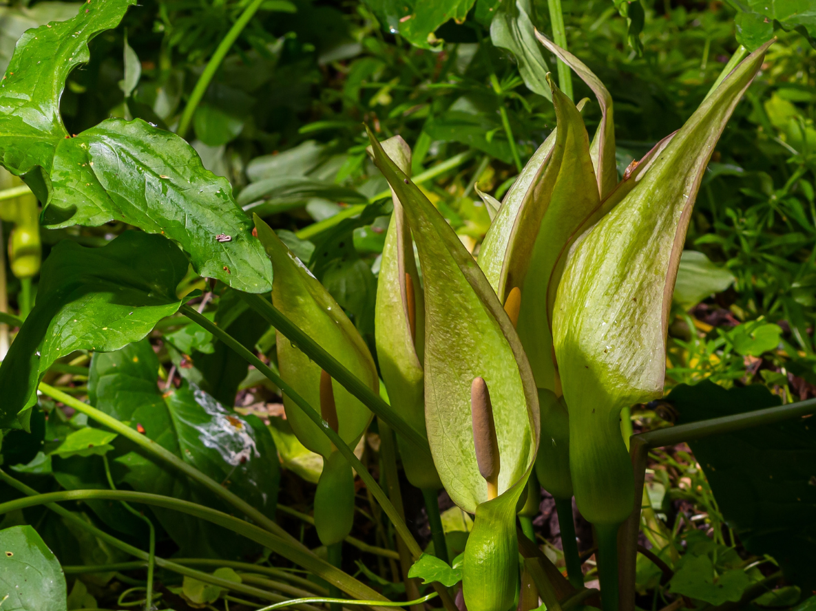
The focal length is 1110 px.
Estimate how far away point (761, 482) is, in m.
0.49
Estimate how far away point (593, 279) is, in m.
0.40
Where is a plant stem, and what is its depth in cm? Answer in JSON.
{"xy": [766, 414], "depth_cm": 44.4}
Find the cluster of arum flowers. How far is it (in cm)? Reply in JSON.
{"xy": [514, 338], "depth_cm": 37.8}
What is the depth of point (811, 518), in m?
0.48
